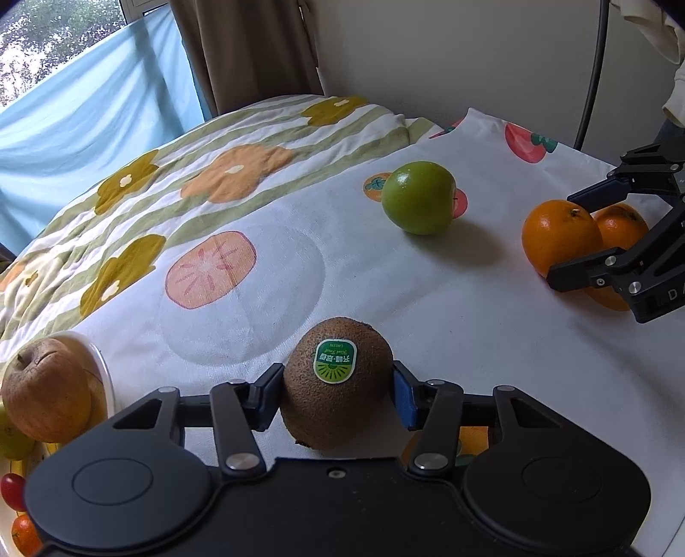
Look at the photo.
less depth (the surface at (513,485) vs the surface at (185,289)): The surface at (513,485).
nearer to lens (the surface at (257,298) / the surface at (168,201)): The surface at (257,298).
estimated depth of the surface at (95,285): 0.554 m.
